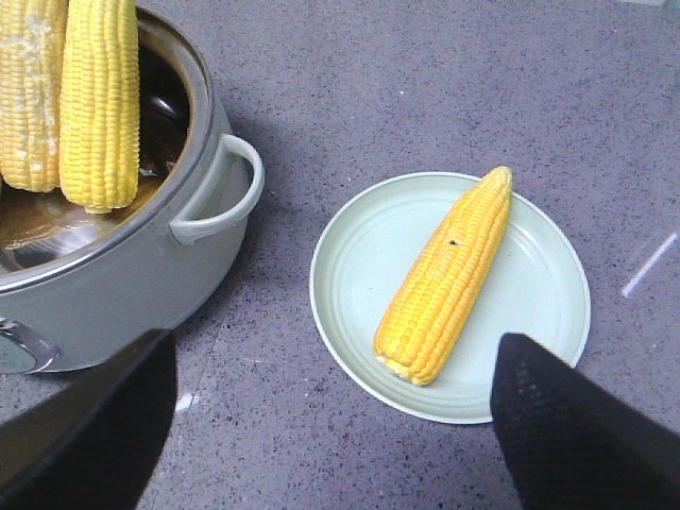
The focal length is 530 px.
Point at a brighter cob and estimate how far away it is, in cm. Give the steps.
Pixel: (423, 321)
Edges: (420, 255), (482, 286)
Apparent size = √((482 − 420)² + (286 − 255)²) = 69 px
True size ≈ 4.6 cm
Distance from the camera = focal length × true size / apparent size = 530 × 4.6 / 69 = 35.3 cm
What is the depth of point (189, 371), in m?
0.375
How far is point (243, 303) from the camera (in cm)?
40.2
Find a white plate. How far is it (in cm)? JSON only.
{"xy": [534, 294], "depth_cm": 39.1}
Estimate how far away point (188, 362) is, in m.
0.379
